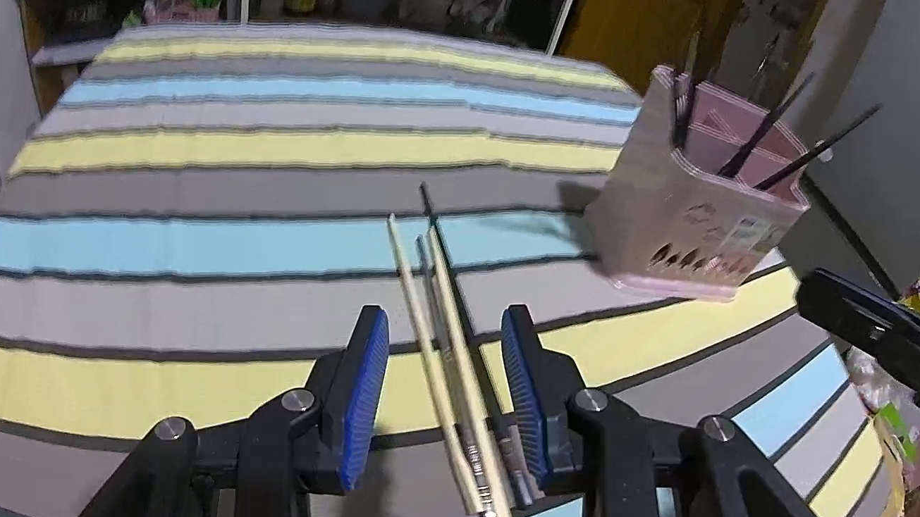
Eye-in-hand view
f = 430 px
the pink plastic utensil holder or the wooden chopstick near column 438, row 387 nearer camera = wooden chopstick
